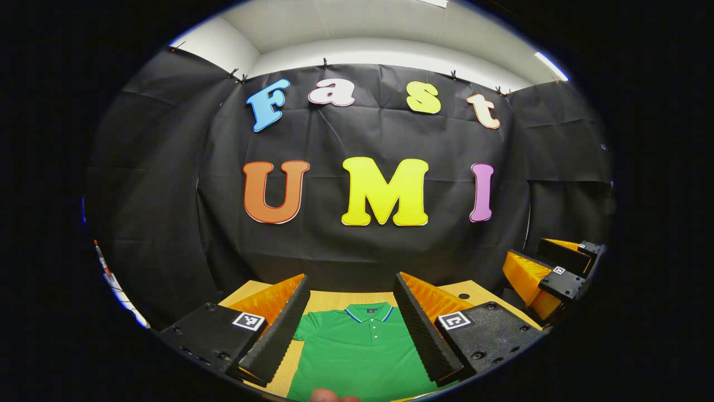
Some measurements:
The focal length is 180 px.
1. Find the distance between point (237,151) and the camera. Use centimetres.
68 cm.
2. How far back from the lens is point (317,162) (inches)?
27 in.
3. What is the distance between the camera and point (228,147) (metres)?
0.66 m.
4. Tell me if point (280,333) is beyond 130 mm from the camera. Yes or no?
No.
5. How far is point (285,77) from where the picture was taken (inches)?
28 in.
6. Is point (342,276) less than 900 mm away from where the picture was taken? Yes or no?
Yes.
